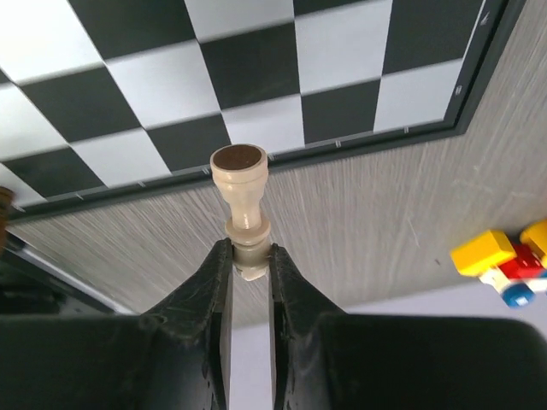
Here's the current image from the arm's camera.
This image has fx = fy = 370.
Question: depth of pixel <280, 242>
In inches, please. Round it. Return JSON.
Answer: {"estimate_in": 13}

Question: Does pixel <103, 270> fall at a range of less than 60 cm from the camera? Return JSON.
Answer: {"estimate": true}

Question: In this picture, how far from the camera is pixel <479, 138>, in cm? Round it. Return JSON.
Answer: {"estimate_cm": 25}

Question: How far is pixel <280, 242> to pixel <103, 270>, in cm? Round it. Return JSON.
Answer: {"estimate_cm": 16}

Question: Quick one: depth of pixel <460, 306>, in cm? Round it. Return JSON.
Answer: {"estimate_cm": 52}

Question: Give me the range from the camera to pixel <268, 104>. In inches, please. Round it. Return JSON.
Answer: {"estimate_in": 6}

